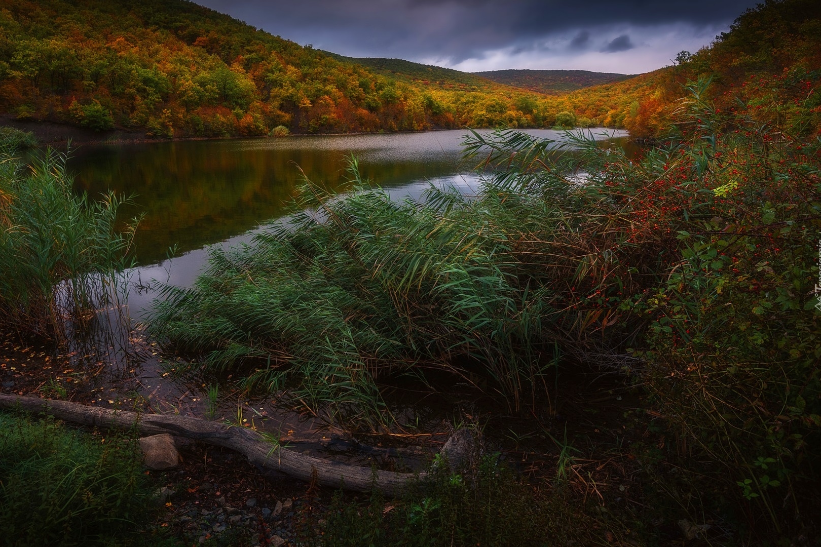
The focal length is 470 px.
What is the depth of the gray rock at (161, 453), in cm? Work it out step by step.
Opposite edges: (155, 434), (164, 469)
Actual span ≈ 27.5 cm
Span in the image = √((164 - 155)² + (469 - 434)²) = 36 px
Depth = focal length · actual span / span in the image = 470 · 27.5 / 36 = 359.0 cm
